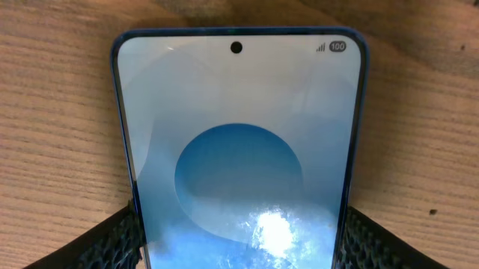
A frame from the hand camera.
what in-plane offset gets the end effector aligned with the phone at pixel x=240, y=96 in the wrist cam view
Give it in cm.
0.1 right, 5.0 up
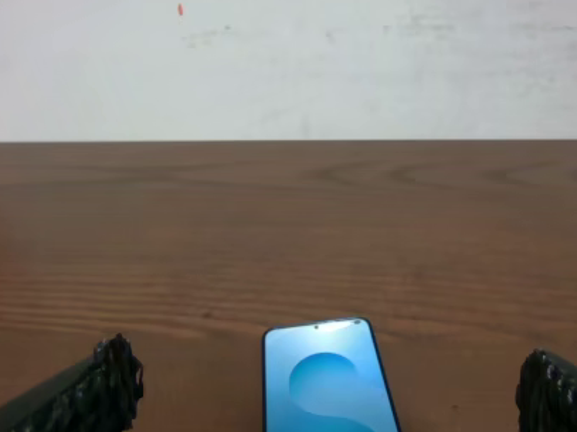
what in-plane offset gets the end effector aligned with the smartphone in the wrist cam view
Give it in cm.
0.3 right, 14.6 down
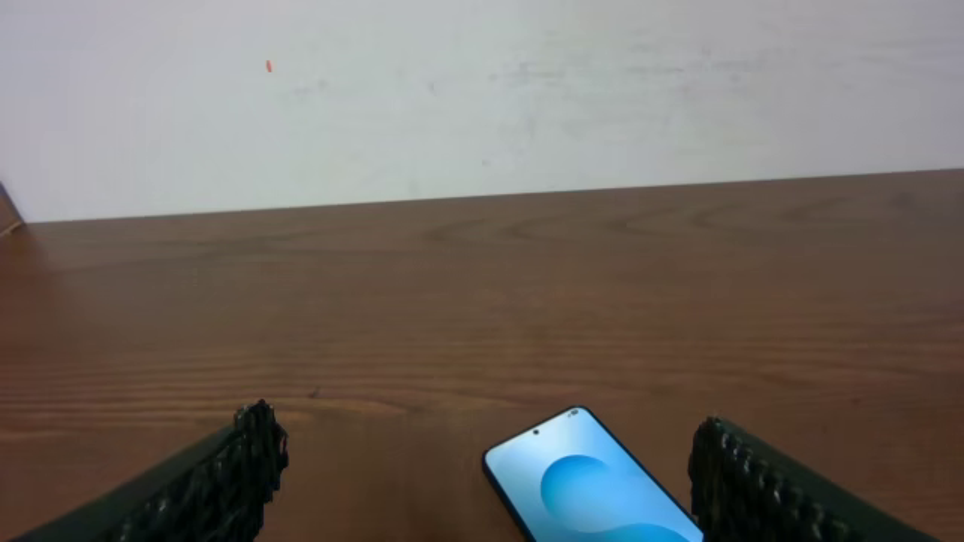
what in-plane offset gets the end effector aligned with the phone in the wrist cam view
Give it in cm.
5.0 right, 14.3 down
